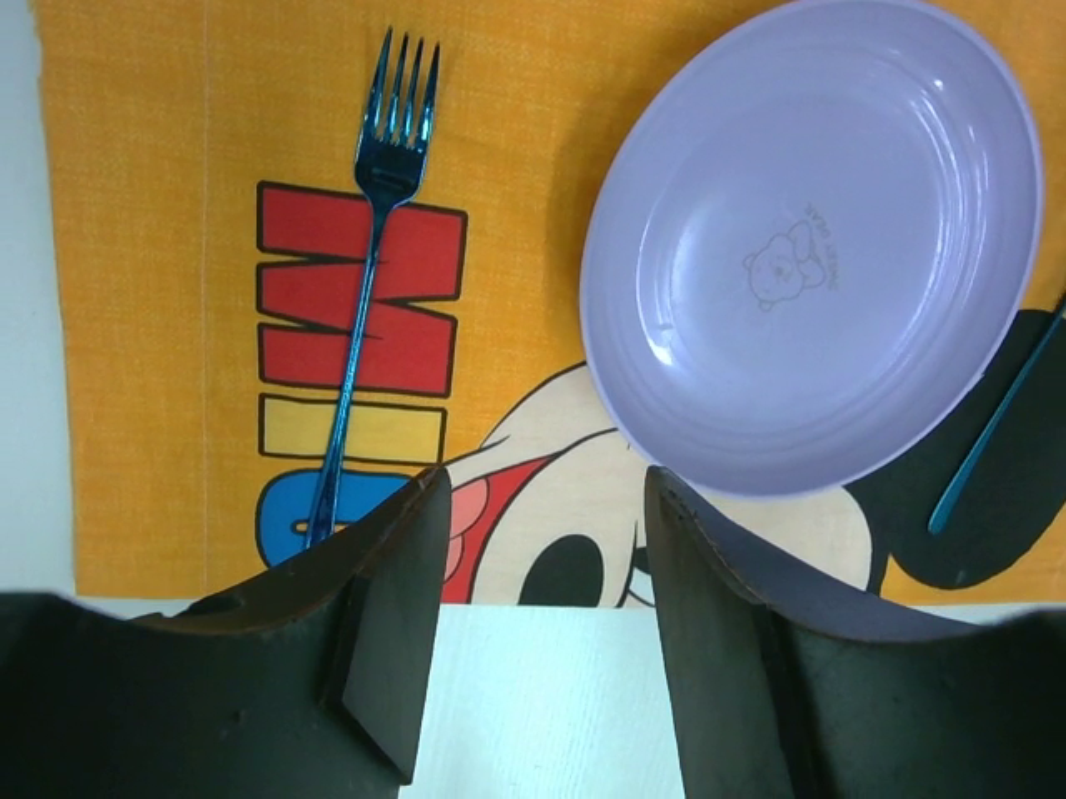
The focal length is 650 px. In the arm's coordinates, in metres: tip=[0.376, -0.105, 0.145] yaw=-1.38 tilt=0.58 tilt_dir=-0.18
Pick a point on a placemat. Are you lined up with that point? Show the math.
Placemat: pixel (202, 120)
Going straight down, the gripper lands at: (476, 350)
Offset right in the image: about -0.089 m
Offset up in the image: about 0.086 m
Image right, in the arm's axes = (cos(yaw), sin(yaw)) = (cos(-1.38), sin(-1.38)) = (0.190, -0.982)
Image up, in the arm's axes = (-sin(yaw), cos(yaw)) = (0.982, 0.190)
Move = offset right * image right + offset up * image up = -0.089 * (0.190, -0.982) + 0.086 * (0.982, 0.190) = (0.068, 0.104) m
Goal = tip + move = (0.376, -0.105) + (0.068, 0.104) = (0.444, -0.001) m
Length of the move = sqrt(0.068^2 + 0.104^2) = 0.124 m
Lined up (within 0.02 m)? 0.124 >= 0.02, so no
